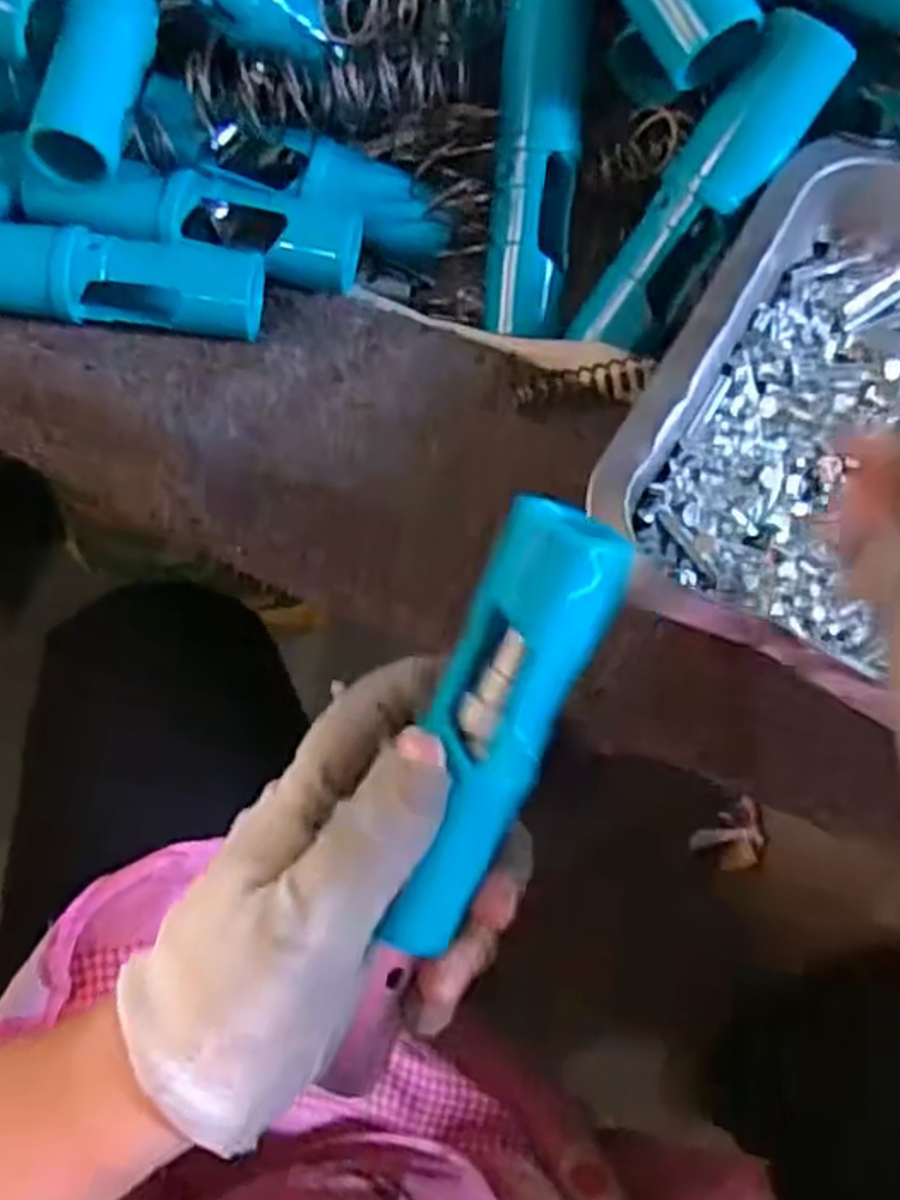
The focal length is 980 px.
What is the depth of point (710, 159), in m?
0.318
